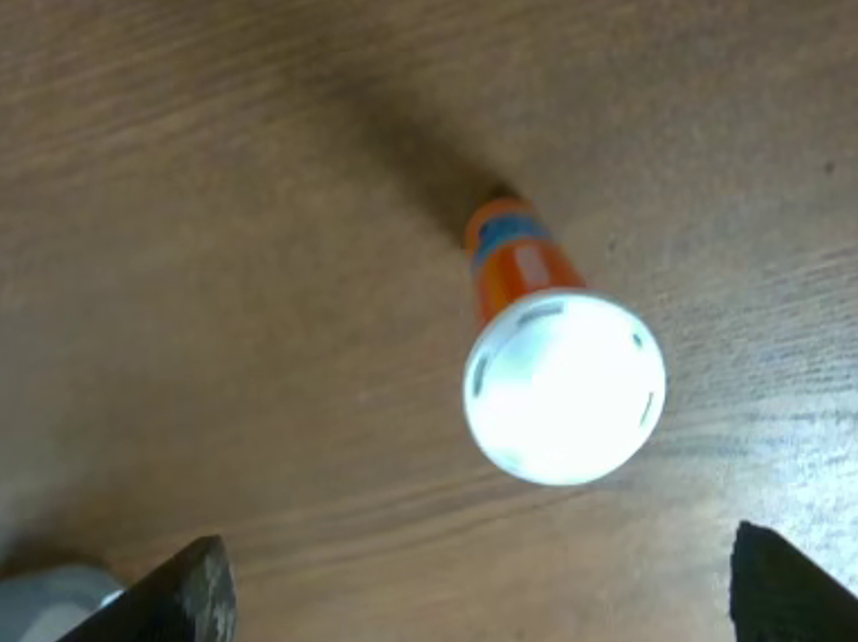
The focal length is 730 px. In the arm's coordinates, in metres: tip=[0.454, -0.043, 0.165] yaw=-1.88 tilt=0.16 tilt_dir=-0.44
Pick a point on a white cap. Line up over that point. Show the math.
White cap: pixel (562, 367)
Spot straight below the gripper: (446, 278)
Error right in the picture ≈ 0.019 m
Error up in the picture ≈ 0.017 m, after correcting for the viewing angle (in raw pixels, the point is below the landing spot)
Picture right, in the arm's axes = (cos(yaw), sin(yaw)) = (cos(-1.88), sin(-1.88)) = (-0.304, -0.953)
Picture up, in the arm's axes = (-sin(yaw), cos(yaw)) = (0.953, -0.304)
Move = error right × picture right + error up × picture up = 0.019 × (-0.304, -0.953) + 0.017 × (0.953, -0.304) = (0.010, -0.023) m
Target = tip + move = (0.454, -0.043) + (0.010, -0.023) = (0.464, -0.066) m
Distance to move = √(0.010² + (-0.023)²) = 0.025 m
Lined up before the move (within 0.02 m)? 0.025 ≥ 0.02, so no
